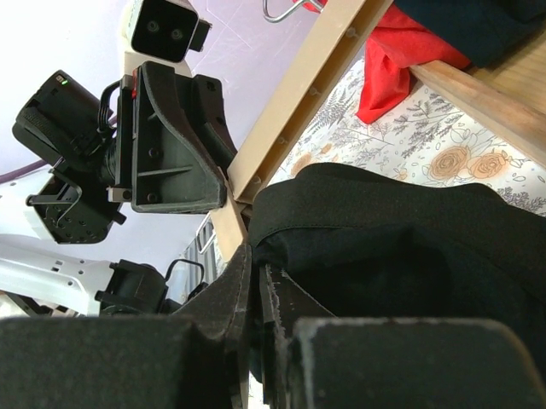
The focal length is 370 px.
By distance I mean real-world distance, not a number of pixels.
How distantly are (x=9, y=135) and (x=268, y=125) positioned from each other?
678mm

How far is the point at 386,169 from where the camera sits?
1.384 ft

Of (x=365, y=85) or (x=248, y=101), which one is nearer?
(x=365, y=85)

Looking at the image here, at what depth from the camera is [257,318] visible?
9.6 centimetres

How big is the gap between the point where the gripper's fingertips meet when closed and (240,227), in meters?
0.034

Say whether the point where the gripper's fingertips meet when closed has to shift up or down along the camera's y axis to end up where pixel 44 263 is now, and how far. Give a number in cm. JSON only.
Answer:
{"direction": "down", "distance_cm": 5.4}

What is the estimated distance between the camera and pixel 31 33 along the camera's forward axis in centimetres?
59.4

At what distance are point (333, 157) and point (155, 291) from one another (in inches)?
12.16

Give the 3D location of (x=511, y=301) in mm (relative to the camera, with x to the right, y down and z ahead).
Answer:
(82, 33, 129)

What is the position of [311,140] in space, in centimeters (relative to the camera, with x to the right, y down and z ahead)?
(6.4, -10.8, 62.7)

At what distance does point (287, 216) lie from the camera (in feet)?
0.435

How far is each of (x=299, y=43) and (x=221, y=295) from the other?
0.669 meters

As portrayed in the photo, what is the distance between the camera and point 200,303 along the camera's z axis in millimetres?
85

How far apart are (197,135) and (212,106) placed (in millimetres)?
26

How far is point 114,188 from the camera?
23.9cm

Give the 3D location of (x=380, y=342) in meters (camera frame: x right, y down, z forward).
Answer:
(0.009, 0.012, 0.033)

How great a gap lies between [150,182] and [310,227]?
0.482 ft

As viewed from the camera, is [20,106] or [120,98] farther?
[20,106]

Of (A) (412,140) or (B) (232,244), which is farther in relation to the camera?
(A) (412,140)

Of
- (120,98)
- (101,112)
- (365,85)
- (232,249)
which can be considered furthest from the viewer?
(365,85)

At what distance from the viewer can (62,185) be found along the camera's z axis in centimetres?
35.1

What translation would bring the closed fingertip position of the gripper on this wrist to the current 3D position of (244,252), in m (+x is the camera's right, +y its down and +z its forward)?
(-0.003, -0.002, -0.019)

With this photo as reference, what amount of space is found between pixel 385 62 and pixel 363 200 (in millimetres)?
372

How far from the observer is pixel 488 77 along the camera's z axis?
370 millimetres

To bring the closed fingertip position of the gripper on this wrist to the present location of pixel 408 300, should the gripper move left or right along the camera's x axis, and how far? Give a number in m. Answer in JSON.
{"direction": "right", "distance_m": 0.054}

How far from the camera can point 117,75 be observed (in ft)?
2.114

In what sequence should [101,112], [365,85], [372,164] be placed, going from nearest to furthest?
[101,112] < [372,164] < [365,85]
